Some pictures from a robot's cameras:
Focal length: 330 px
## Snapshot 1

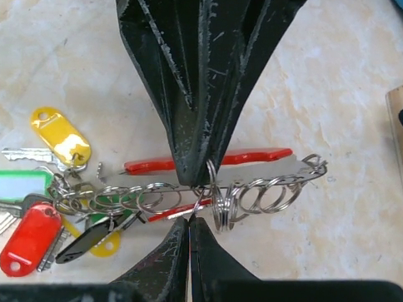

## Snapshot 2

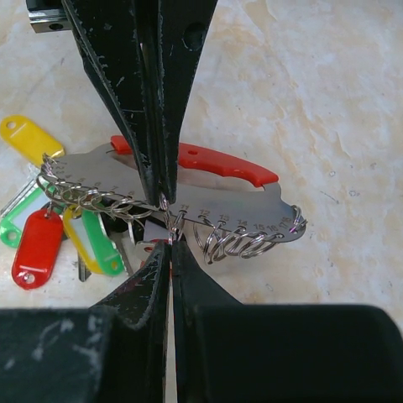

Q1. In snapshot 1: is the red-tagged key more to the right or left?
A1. Left.

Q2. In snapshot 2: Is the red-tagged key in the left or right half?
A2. Left.

